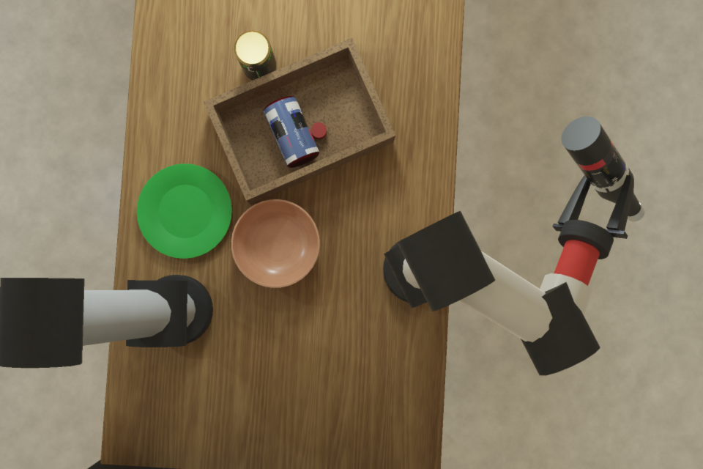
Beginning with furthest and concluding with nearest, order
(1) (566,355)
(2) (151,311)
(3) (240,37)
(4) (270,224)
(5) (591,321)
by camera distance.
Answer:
(5) (591,321) → (4) (270,224) → (3) (240,37) → (2) (151,311) → (1) (566,355)

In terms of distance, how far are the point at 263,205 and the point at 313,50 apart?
322 mm

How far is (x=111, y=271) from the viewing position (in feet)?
8.191

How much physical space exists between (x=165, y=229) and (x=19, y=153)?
1144 millimetres

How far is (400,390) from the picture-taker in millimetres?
1587

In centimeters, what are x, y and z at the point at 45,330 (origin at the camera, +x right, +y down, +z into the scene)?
(-37.5, 11.8, 102.4)

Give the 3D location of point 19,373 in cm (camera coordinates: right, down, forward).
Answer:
(-98.3, 41.1, 247.9)

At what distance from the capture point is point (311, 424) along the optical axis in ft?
5.195

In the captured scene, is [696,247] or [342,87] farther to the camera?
[696,247]

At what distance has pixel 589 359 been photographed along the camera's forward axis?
97.52 inches

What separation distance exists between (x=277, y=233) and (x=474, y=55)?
1194 mm

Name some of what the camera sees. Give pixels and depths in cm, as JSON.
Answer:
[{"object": "plate", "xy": [184, 210], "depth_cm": 160.5}]

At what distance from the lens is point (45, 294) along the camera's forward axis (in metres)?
1.027

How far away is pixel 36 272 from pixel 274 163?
1214 mm

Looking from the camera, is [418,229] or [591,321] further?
[591,321]

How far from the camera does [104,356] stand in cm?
248.1

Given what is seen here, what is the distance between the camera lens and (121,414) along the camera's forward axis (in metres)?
1.586

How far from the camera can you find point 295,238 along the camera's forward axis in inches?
63.03
